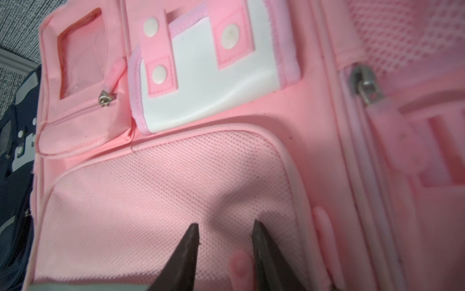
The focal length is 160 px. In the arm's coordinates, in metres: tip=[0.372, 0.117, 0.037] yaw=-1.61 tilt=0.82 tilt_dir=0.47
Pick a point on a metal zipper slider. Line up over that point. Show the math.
Metal zipper slider: pixel (407, 154)
Going straight down, the gripper lands at: (230, 235)
Error right in the picture ≈ 0.083 m
Error up in the picture ≈ 0.039 m
Picture right, in the arm's axes = (cos(yaw), sin(yaw)) = (cos(-1.61), sin(-1.61)) = (-0.039, -0.999)
Picture up, in the arm's axes = (-sin(yaw), cos(yaw)) = (0.999, -0.039)
Move = error right * picture right + error up * picture up = 0.083 * (-0.039, -0.999) + 0.039 * (0.999, -0.039) = (0.036, -0.084) m
New position = tip + move = (0.372, 0.117) + (0.036, -0.084) = (0.408, 0.033) m
Length of the move = sqrt(0.036^2 + (-0.084)^2) = 0.091 m
Already lined up (within 0.02 m)? 0.091 >= 0.02, so no
